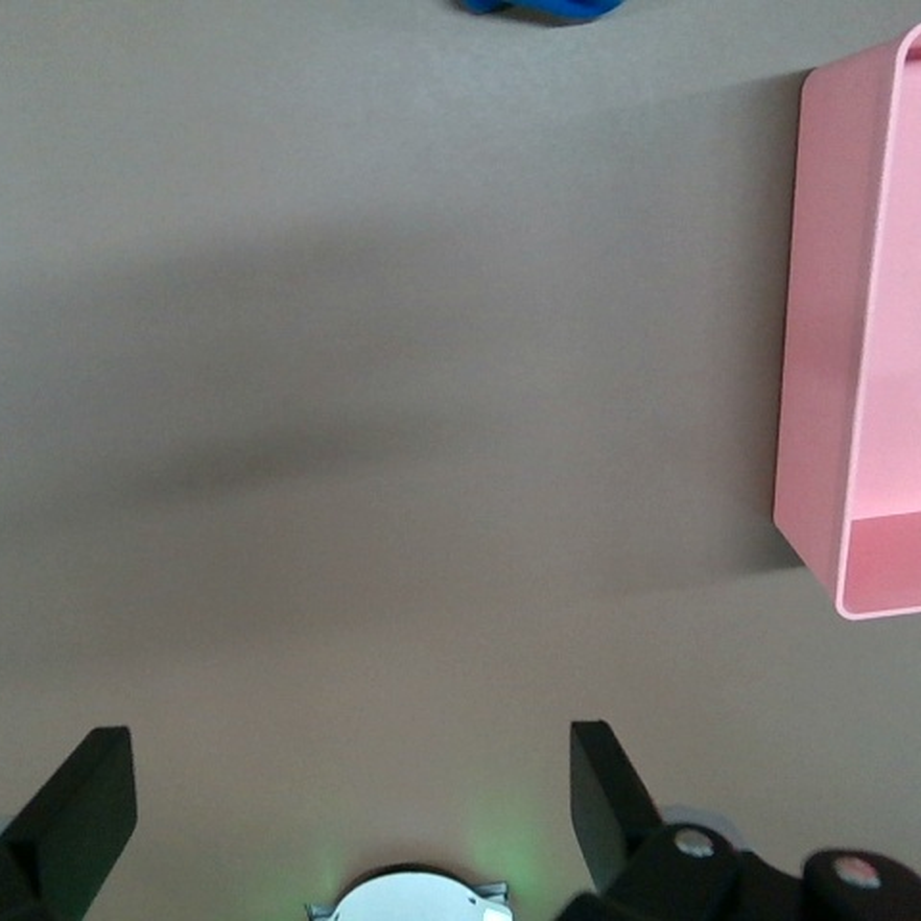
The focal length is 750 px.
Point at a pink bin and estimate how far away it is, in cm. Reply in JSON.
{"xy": [895, 426], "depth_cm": 50.8}
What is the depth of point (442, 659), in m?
0.58
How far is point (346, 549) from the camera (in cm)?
53.9
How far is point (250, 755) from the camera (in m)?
0.61
